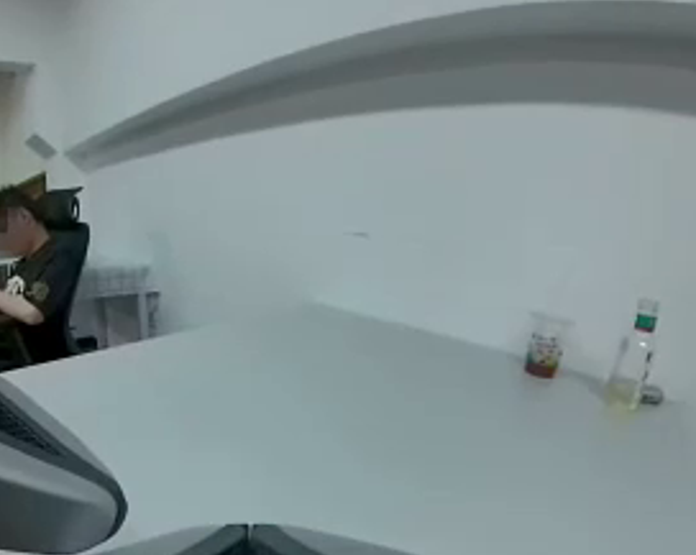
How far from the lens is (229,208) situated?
1453 mm

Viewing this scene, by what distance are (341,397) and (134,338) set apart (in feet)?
6.158

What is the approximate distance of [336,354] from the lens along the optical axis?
30.99 inches

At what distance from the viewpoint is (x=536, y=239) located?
0.873 meters

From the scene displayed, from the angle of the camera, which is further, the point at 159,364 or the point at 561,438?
the point at 159,364

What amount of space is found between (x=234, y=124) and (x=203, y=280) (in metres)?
0.657

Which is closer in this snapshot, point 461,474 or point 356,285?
point 461,474

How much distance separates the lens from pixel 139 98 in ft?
4.941

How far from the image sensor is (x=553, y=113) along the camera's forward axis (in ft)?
2.708

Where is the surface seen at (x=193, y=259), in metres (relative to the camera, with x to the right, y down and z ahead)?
(-0.674, -0.092, 1.630)

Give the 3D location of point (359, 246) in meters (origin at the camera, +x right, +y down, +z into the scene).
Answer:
(0.034, -0.088, 1.139)

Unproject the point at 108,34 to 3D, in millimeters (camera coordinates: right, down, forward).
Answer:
(-1142, -1315, 1638)

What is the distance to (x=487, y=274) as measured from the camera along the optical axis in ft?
3.084

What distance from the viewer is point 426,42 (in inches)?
36.45

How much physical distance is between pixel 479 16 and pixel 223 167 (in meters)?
1.016

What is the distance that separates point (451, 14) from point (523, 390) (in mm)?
760

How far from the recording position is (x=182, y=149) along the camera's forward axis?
1588 millimetres

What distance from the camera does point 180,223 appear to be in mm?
1656

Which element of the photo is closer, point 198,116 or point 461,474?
point 461,474

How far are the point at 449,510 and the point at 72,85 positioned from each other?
2.805 meters

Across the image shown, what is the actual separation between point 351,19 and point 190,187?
0.991 meters

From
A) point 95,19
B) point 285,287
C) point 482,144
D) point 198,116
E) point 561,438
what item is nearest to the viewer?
point 561,438

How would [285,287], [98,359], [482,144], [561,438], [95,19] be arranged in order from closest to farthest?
[561,438]
[98,359]
[482,144]
[285,287]
[95,19]
